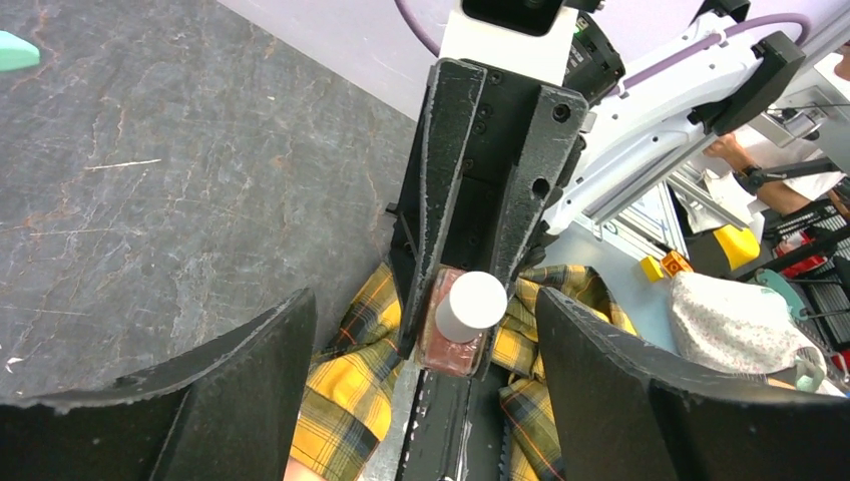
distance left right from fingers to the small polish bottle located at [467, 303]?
1.1 cm right

